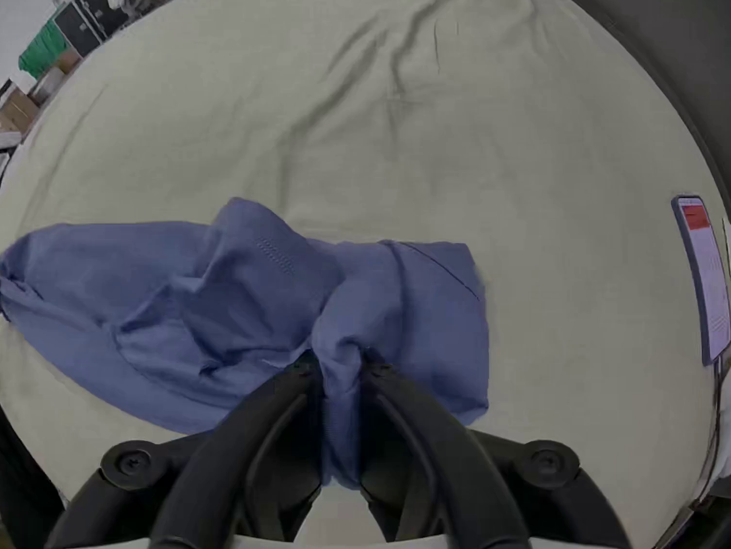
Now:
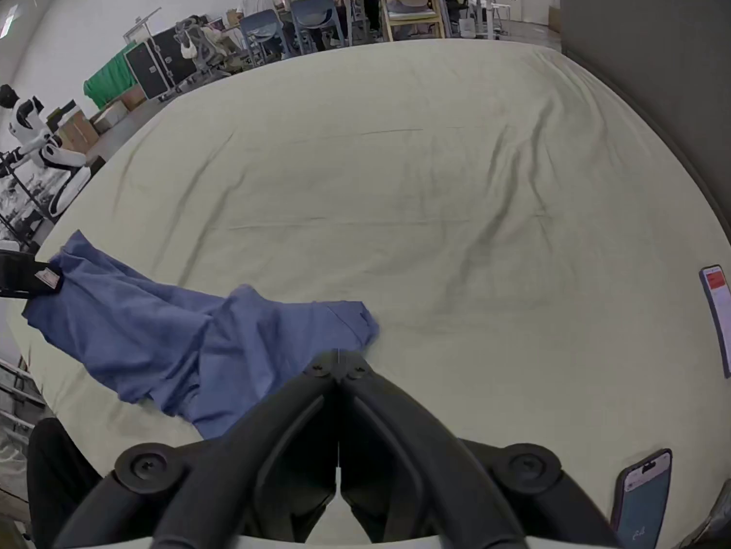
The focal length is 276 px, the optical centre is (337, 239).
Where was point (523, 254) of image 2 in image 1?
[346, 155]
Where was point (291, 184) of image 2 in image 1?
[130, 119]
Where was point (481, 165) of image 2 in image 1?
[327, 52]
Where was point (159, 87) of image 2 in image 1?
[92, 43]
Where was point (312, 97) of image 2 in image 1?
[190, 22]
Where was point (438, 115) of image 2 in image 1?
[303, 11]
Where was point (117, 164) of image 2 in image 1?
[32, 136]
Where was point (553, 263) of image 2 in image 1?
[397, 165]
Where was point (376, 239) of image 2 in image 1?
[174, 162]
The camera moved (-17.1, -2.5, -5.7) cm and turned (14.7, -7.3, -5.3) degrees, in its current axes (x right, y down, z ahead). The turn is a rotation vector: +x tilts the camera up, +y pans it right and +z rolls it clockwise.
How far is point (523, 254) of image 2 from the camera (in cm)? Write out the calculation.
In image 1: (346, 155)
Lens distortion: too large to triangulate
Depth by eye ~ 26.2 cm
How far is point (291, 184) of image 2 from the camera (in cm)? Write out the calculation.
In image 1: (130, 119)
Lens distortion: too large to triangulate
Depth by eye ~ 43.3 cm
